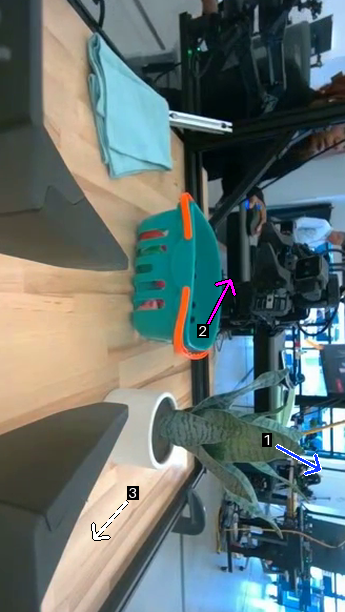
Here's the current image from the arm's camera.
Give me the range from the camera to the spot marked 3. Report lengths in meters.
0.408
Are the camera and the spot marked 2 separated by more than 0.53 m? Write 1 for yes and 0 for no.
1
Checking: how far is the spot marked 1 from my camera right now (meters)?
4.565
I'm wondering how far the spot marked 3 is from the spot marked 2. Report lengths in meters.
0.810
